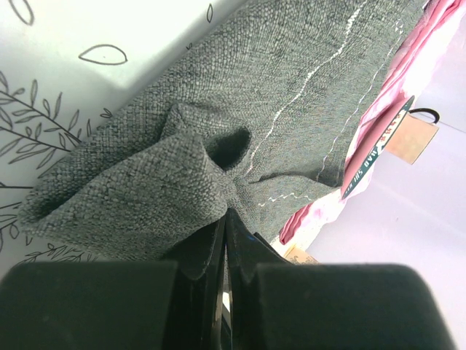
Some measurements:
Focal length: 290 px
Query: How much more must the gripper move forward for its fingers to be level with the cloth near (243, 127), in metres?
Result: Around 0.008 m to go.
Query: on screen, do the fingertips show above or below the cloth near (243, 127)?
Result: In the photo, the fingertips are below the cloth near (243, 127).
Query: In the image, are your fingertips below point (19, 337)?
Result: No.
